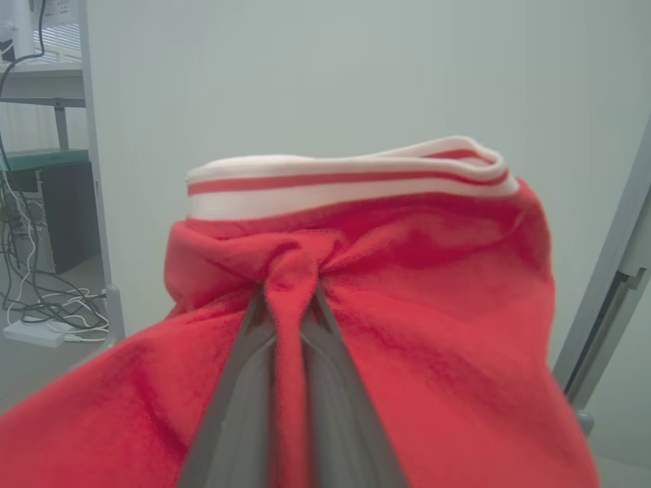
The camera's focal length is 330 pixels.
Question: What is the distance between the point at (2,265) and the point at (317,24), measured point to point in cm? A rough figure will do. Tell me briefly.
Answer: I get 156 cm.

Question: Which is further into the scene, the point at (57,329) or the point at (321,28)? Tell me briefly.
Answer: Probably the point at (57,329).

Question: What's farther from the viewpoint: the point at (317,74) or the point at (2,265)? Tell me briefly.
Answer: The point at (2,265) is deeper.

Question: Are the camera and the point at (368,67) more than 26 cm apart?
Answer: yes

Question: Camera-to-point at (41,315) range in cm? A rough figure will do. Tell me briefly.
Answer: Roughly 95 cm from the viewpoint.

Question: From where this photo was taken, how far away is the point at (317,24) in cm? A rough figure will do. Tell me briefly.
Answer: Estimated at 49 cm.

